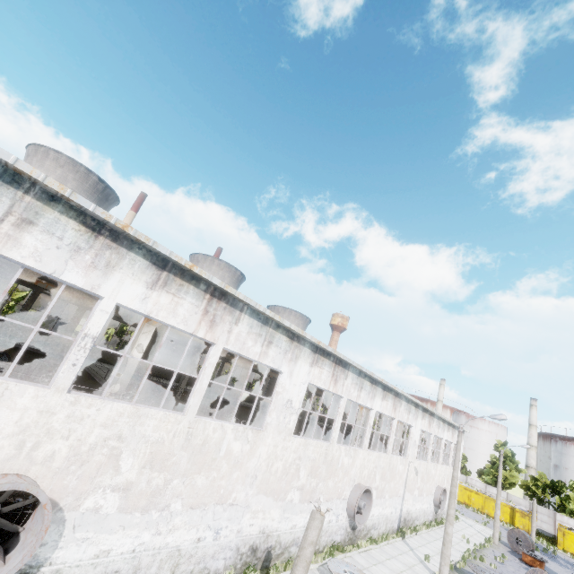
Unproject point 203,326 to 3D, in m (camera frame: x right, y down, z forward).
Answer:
(-3.04, 1.41, 10.41)

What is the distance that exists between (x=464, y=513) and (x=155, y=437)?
48.5 meters

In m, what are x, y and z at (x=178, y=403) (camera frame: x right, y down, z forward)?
(-6.70, 7.15, 17.66)

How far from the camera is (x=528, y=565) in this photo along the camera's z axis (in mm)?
26125

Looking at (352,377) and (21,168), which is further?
(352,377)

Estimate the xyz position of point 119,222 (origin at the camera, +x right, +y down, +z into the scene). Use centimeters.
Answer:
(-469, -180, 805)

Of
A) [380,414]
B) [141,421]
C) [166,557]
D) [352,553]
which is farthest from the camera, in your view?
[380,414]

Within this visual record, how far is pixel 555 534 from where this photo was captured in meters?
42.5

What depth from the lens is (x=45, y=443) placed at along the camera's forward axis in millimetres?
7266

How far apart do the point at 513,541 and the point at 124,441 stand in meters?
41.1

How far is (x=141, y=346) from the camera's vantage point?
11664 millimetres

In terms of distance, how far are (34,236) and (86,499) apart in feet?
23.5

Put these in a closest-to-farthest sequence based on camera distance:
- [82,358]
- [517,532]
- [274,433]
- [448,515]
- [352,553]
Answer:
1. [82,358]
2. [274,433]
3. [352,553]
4. [448,515]
5. [517,532]

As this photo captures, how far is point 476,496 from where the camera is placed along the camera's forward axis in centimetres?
4431

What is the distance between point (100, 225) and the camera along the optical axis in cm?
810

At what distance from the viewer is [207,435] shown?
10562mm

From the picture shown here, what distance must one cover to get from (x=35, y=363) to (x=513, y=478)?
67.3 meters

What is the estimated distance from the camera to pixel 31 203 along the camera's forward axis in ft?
23.1

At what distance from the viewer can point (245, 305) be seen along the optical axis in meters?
11.8

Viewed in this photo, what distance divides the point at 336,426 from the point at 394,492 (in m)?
11.1

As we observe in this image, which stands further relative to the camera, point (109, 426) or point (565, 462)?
point (565, 462)

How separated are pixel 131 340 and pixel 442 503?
36.1m
